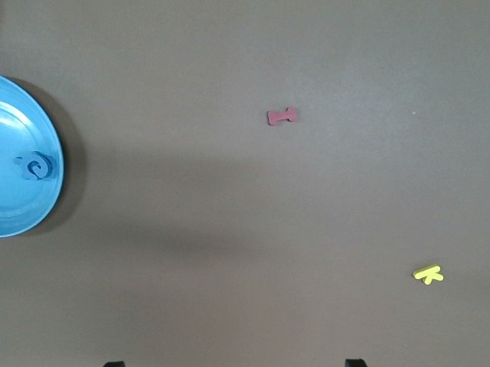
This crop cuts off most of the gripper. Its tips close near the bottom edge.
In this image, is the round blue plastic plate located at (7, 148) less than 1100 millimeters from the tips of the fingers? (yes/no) yes
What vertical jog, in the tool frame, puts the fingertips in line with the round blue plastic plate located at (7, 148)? up 127 millimeters
